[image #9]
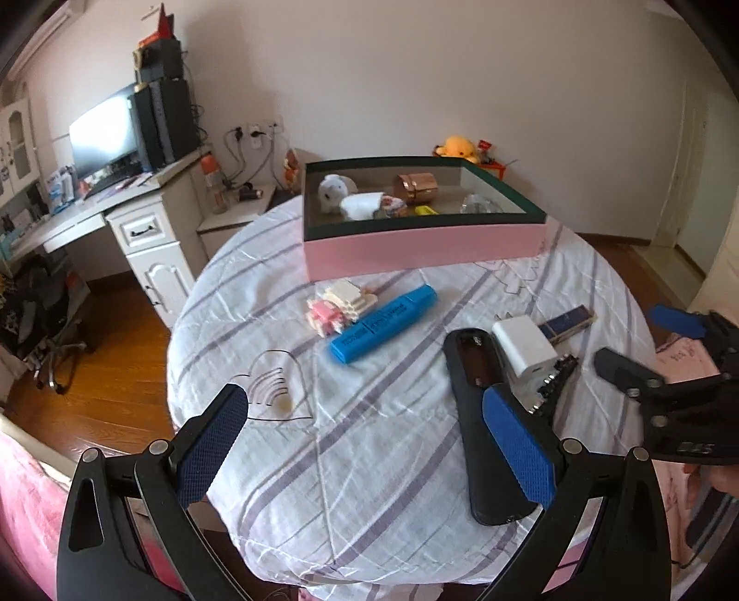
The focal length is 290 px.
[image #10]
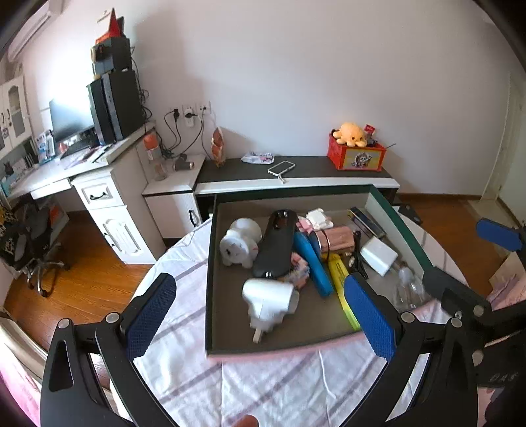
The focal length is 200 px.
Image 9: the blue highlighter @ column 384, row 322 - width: 0.025 m
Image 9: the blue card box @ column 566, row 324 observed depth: 0.210 m
